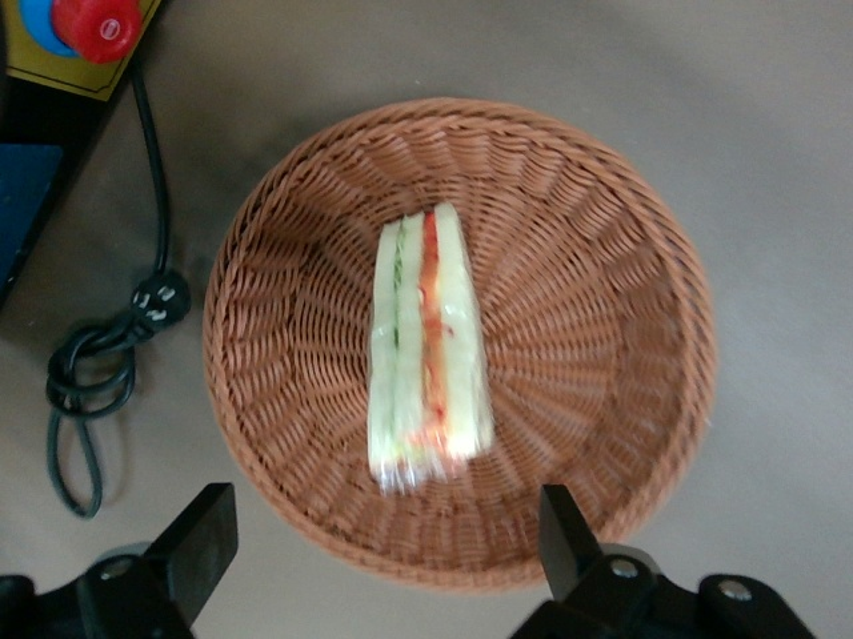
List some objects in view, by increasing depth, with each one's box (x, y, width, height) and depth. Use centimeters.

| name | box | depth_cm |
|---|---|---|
| wrapped sandwich | [368, 204, 125, 289] | 23.3 |
| brown wicker basket | [204, 99, 510, 492] | 31.7 |

